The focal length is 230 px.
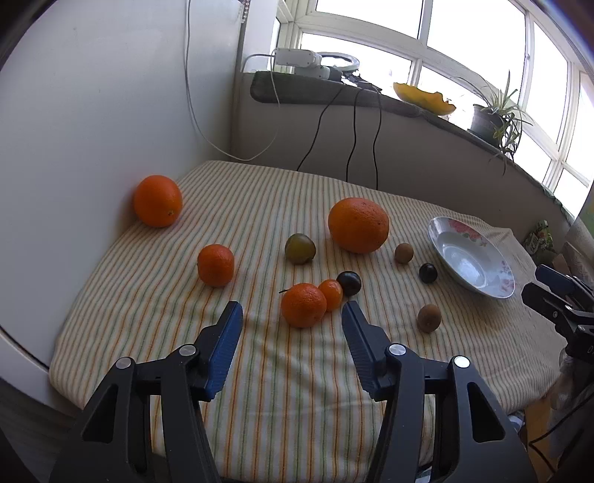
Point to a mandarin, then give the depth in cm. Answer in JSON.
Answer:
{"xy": [303, 305], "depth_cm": 16.7}

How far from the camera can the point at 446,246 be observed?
0.295m

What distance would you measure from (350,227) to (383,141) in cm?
38.6

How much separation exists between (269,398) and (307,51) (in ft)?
2.029

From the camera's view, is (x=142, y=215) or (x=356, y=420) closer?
(x=356, y=420)

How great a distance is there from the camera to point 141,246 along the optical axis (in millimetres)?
222

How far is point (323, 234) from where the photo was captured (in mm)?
284

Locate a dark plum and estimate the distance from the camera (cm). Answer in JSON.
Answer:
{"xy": [349, 283], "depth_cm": 20.5}

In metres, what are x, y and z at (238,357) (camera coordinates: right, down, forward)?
(-0.039, 0.082, 0.151)

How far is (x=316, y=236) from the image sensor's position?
27.9cm

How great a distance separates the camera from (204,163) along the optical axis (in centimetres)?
39.8

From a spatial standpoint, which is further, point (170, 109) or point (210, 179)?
point (210, 179)

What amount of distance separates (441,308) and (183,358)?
0.833ft

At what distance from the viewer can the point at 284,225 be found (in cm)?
28.6

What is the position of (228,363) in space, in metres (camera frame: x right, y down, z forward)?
(-0.027, 0.050, 0.084)

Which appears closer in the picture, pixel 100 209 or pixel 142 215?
pixel 100 209

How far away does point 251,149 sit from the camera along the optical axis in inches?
21.39

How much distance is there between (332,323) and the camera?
0.187m

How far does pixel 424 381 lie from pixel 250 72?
615 millimetres
